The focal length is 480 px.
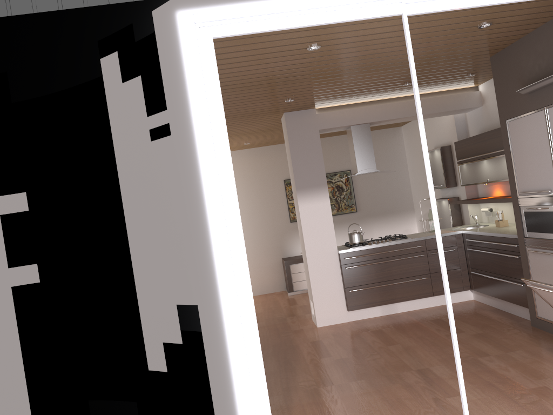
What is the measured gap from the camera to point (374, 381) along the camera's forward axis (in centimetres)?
399

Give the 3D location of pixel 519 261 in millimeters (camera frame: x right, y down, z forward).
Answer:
(2470, 545, 4861)

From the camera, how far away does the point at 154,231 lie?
2420 millimetres

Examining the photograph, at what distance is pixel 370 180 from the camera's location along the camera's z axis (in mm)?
9026

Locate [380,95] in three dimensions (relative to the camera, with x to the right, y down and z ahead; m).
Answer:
(1.27, -1.36, 5.80)

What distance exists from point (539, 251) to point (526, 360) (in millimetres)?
1075

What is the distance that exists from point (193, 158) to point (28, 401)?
1.45 m

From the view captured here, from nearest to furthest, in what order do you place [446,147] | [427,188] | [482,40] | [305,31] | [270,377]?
[305,31] → [482,40] → [270,377] → [446,147] → [427,188]

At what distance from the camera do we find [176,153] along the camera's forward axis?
2.43 metres

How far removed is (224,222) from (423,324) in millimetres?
3719

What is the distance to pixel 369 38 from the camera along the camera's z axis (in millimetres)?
3595

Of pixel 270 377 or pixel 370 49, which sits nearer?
pixel 370 49

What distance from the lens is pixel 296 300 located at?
25.7 ft

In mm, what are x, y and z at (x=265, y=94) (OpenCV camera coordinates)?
(-112, -1142, 4858)

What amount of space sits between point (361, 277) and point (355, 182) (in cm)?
338

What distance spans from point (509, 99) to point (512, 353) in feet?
7.63

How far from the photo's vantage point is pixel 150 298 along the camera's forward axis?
242cm

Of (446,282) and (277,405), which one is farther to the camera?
(277,405)

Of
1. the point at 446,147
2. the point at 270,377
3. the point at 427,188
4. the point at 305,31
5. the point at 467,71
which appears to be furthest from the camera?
the point at 427,188

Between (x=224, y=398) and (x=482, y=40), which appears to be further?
(x=482, y=40)

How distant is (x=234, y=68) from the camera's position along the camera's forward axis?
12.5 feet

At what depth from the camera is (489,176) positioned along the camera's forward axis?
5665 mm

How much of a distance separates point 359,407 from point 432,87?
3.92 metres
